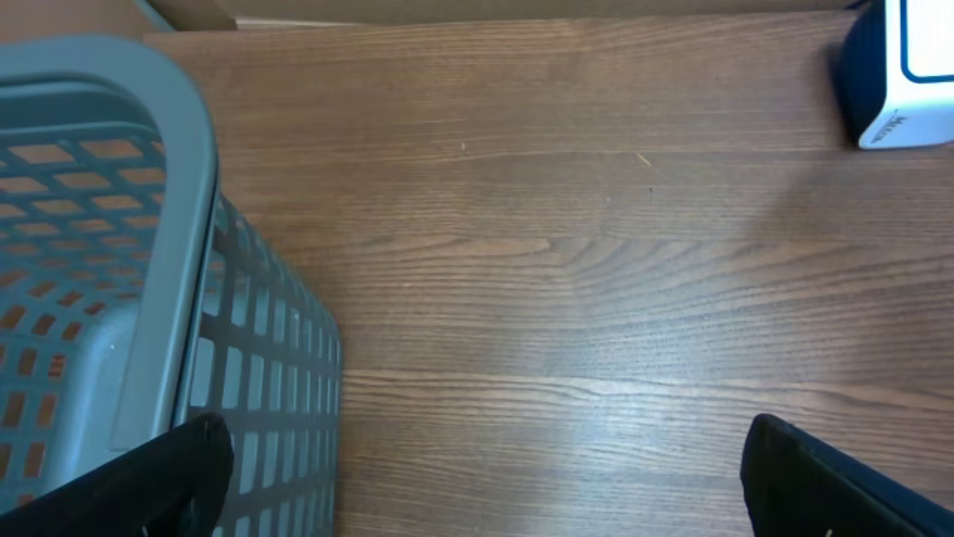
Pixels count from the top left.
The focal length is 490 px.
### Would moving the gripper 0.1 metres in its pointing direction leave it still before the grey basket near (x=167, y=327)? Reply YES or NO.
NO

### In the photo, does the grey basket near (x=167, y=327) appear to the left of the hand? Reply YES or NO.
YES

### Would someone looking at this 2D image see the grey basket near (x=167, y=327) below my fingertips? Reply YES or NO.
NO

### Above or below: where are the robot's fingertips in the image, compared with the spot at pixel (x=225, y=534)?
above

